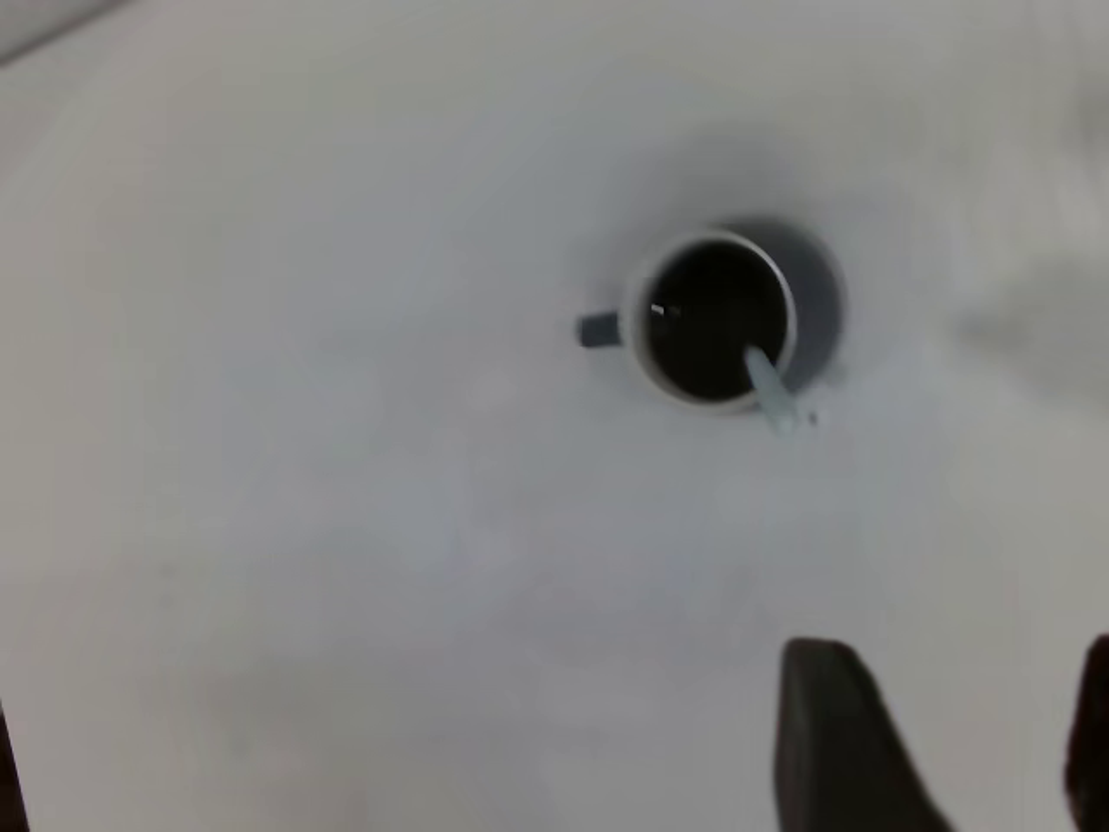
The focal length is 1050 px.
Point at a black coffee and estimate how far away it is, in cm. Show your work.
Pixel: (718, 302)
Edges: (667, 374), (766, 262)
Size in pixels = sqrt((766 - 667)^2 + (374 - 262)^2) = 149 px
Actual size ≈ 6.9 cm
Distance from the camera = focal length * actual size / size in pixels = 1050 * 6.9 / 149 = 48.6 cm
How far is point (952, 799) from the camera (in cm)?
54.1
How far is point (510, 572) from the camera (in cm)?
62.9
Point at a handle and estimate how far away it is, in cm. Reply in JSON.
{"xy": [598, 330], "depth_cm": 52.4}
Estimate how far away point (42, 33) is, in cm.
69.9
